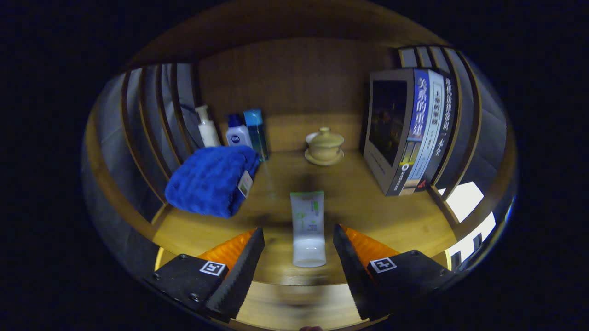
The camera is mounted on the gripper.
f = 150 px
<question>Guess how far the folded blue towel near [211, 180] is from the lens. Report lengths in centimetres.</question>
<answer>Looks like 23.3 centimetres.</answer>
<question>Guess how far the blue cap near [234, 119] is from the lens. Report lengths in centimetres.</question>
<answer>Looks like 32.6 centimetres.</answer>
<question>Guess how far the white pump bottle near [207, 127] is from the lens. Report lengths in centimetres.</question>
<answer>Looks like 33.3 centimetres.</answer>
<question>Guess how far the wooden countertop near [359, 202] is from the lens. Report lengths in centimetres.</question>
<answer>Looks like 24.2 centimetres.</answer>
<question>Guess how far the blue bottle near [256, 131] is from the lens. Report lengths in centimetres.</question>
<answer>Looks like 33.1 centimetres.</answer>
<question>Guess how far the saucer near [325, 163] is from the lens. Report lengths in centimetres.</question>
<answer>Looks like 34.0 centimetres.</answer>
